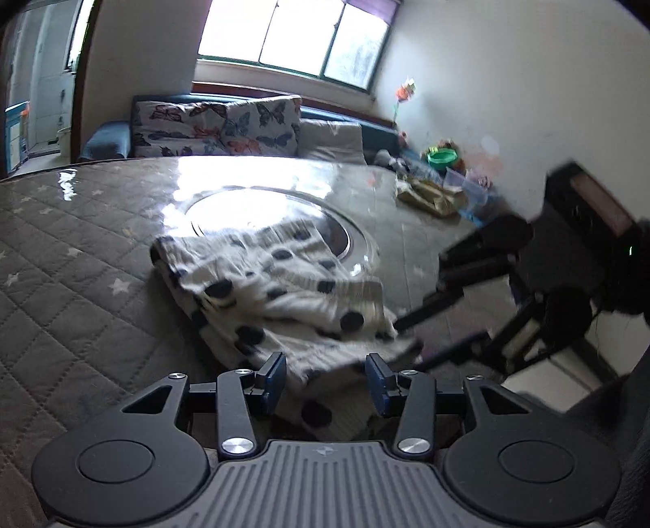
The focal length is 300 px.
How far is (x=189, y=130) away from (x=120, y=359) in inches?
77.71

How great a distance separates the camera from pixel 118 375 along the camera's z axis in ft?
0.654

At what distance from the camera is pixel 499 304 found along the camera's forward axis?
0.479 meters

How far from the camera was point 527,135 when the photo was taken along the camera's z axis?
1891mm

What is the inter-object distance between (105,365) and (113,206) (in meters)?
0.321

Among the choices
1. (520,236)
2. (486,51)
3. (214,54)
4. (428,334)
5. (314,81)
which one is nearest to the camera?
(520,236)

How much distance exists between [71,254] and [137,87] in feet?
6.978

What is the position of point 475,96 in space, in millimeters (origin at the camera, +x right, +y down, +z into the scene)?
(1402, -1768, 2196)

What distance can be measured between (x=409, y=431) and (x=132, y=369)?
23.3 cm

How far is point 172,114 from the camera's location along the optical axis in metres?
1.584

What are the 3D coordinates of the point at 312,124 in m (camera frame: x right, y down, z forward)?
(-0.112, -1.298, 2.222)

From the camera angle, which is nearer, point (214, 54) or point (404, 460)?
point (404, 460)

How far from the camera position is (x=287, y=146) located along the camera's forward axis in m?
2.159

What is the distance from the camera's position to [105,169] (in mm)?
503

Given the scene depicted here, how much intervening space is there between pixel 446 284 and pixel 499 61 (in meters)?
3.003

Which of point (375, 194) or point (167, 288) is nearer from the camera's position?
point (167, 288)

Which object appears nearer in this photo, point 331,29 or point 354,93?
point 331,29

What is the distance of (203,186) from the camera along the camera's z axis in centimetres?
53.6

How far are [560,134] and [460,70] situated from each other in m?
1.216

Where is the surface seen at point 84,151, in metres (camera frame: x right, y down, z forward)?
(-1.126, -0.622, 0.969)

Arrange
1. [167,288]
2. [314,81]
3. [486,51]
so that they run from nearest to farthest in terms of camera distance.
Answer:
1. [167,288]
2. [486,51]
3. [314,81]

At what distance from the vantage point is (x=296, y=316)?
243 mm

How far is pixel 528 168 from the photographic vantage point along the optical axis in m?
1.966
